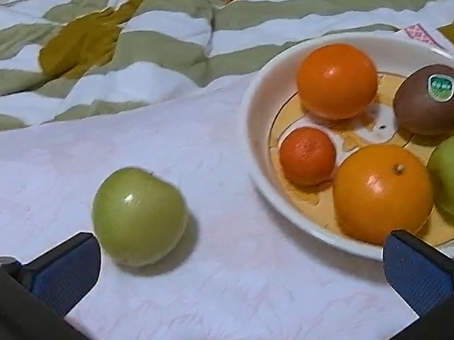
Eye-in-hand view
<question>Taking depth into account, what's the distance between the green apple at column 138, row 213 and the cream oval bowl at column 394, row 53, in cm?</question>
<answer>Looks like 23.7 centimetres.</answer>
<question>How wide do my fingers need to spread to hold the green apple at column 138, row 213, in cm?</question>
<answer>Somewhere near 5.3 centimetres.</answer>
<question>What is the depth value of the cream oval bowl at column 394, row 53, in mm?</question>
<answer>The cream oval bowl at column 394, row 53 sits about 357 millimetres away.</answer>
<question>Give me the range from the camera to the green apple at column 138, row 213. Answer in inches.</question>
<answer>Estimated at 9.5 inches.</answer>
